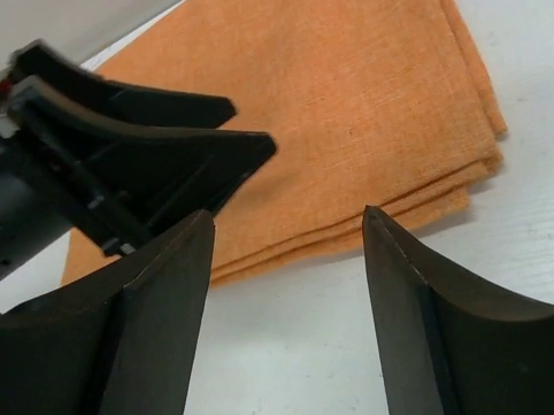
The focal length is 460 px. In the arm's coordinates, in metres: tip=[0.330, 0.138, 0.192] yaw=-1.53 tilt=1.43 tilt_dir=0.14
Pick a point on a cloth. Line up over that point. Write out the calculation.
Cloth: pixel (337, 76)
Where the gripper would land: (459, 306)
Error right in the picture ~ -0.062 m
Error up in the picture ~ 0.192 m
Picture right, in the arm's axes = (cos(yaw), sin(yaw)) = (cos(-1.53), sin(-1.53)) = (0.041, -0.999)
Picture up, in the arm's axes = (-sin(yaw), cos(yaw)) = (0.999, 0.041)
Move = error right * picture right + error up * picture up = -0.062 * (0.041, -0.999) + 0.192 * (0.999, 0.041) = (0.189, 0.070) m
New position = tip + move = (0.330, 0.138) + (0.189, 0.070) = (0.519, 0.208) m
Distance to move = sqrt(0.189**2 + 0.070**2) = 0.202 m
Already lined up (within 0.02 m)? 0.202 >= 0.02, so no
